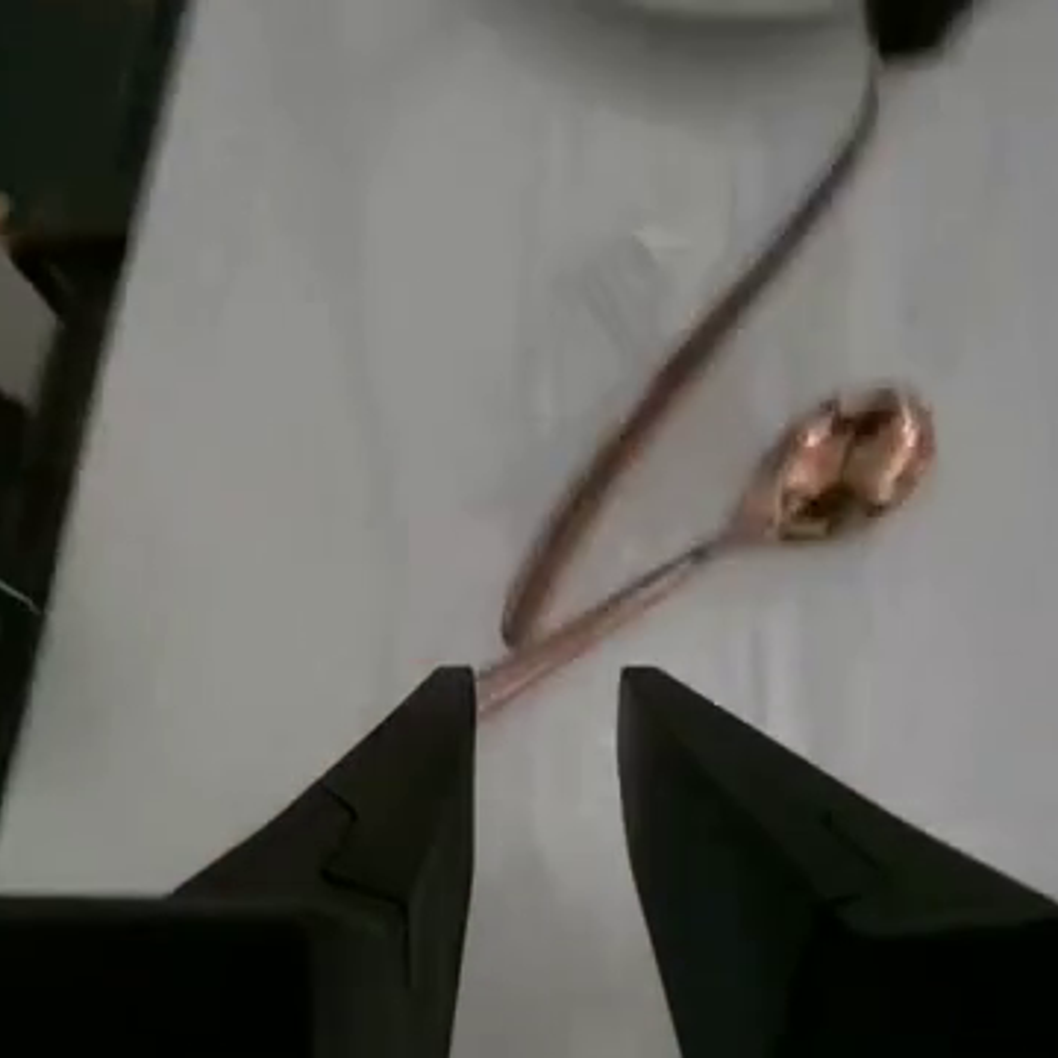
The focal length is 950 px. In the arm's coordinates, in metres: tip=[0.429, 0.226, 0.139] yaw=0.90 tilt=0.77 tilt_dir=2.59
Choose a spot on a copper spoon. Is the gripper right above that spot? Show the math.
Copper spoon: at (809, 486)
Where the gripper would land: (561, 821)
Gap right in the image ≈ 0.069 m
Gap up in the image ≈ 0.084 m
Image right, in the arm's axes = (cos(yaw), sin(yaw)) = (cos(0.90), sin(0.90)) = (0.622, 0.783)
Image up, in the arm's axes = (-sin(yaw), cos(yaw)) = (-0.783, 0.622)
Move = gap right · image right + gap up · image up = 0.069 · (0.622, 0.783) + 0.084 · (-0.783, 0.622) = (-0.023, 0.106) m
Goal = tip + move = (0.429, 0.226) + (-0.023, 0.106) = (0.406, 0.332) m
Length of the move = √((-0.023)² + 0.106²) = 0.108 m
Lined up (within 0.02 m)? 0.108 ≥ 0.02, so no
